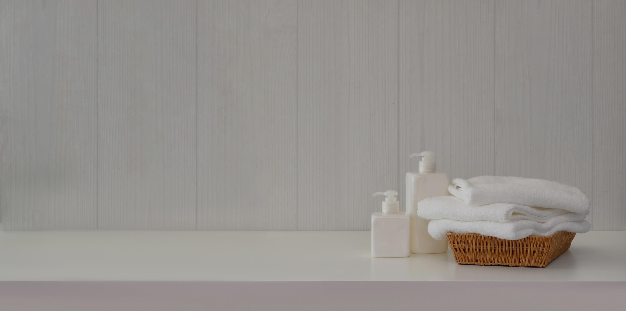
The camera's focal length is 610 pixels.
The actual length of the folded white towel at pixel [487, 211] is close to 32 cm.
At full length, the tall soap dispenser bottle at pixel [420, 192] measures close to 21 cm.
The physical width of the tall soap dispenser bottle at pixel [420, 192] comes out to 9 cm.
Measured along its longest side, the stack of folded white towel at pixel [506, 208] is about 33 cm.
